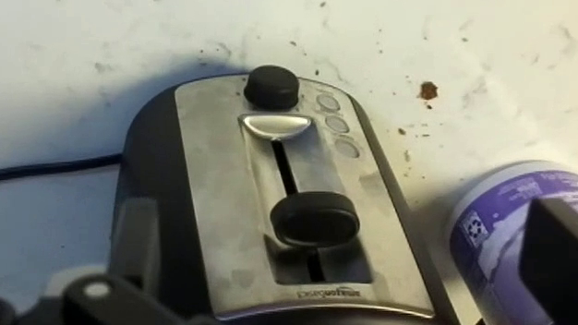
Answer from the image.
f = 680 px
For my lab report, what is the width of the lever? Roughly 2.3 cm
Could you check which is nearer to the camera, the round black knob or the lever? The lever
